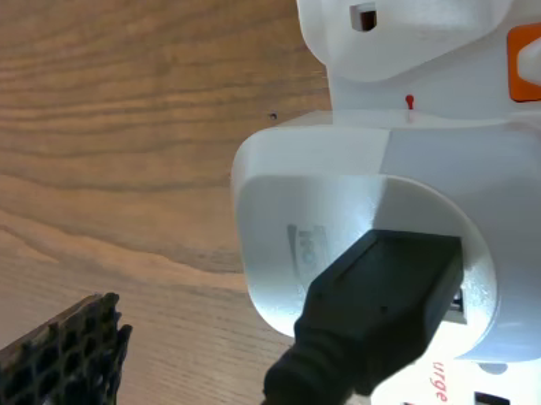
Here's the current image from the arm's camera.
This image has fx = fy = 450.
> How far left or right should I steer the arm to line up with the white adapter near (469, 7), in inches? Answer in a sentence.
The lateral shift required before the jaws line up with the white adapter near (469, 7) is 1.2in to the right.
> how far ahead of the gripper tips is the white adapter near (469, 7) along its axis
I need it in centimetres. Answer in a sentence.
Only counting the approach direction, the white adapter near (469, 7) is forward of the fingertip plane by 2.0cm.
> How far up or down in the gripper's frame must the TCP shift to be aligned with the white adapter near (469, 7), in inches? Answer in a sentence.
The up/down offset of the white adapter near (469, 7) from the tool axis, in gripper coordinates, is 2.4in up.
